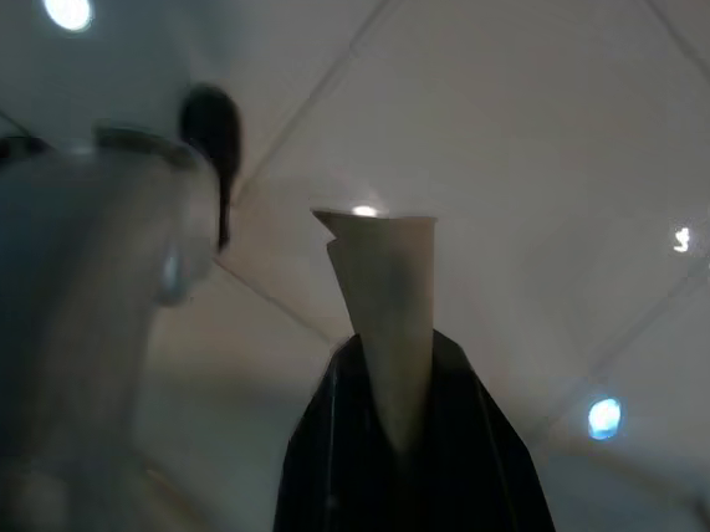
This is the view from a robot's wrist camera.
Given 50 inches, is point (281, 139) nearer the camera than that?
A) Yes B) No
A
camera to the pale paper scrap near (381, 290) distance pls
A) 6.1 inches B) 1.6 inches C) 3.1 inches D) 0.8 inches
C
Point (383, 18) or point (180, 521): which one is nearer the camera?
A) point (180, 521) B) point (383, 18)
B
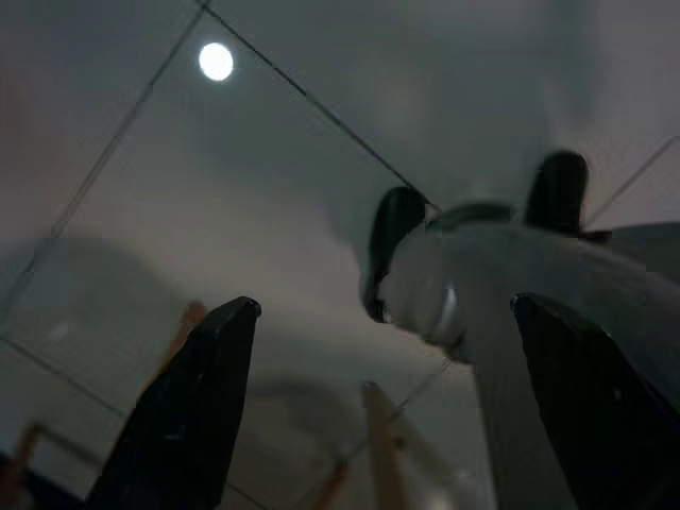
Given 1.2 inches, is point (168, 398) nearer the camera than that?
A) No B) Yes
A
camera to point (388, 148) distance pls
A) 23.6 inches B) 49.5 inches C) 217.8 inches D) 103.8 inches
A
